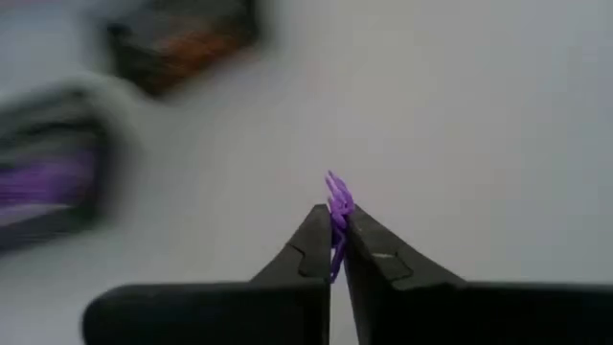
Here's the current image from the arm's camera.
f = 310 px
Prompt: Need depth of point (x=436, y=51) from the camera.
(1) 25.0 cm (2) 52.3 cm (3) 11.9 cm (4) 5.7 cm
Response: (1) 25.0 cm

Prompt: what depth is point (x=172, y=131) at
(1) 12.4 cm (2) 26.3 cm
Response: (2) 26.3 cm

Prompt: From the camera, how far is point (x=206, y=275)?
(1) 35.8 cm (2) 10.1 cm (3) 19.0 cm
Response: (3) 19.0 cm

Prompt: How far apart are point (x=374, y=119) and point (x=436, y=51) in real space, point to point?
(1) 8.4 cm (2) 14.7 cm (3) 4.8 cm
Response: (1) 8.4 cm

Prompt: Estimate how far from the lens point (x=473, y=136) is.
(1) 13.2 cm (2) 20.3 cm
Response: (2) 20.3 cm

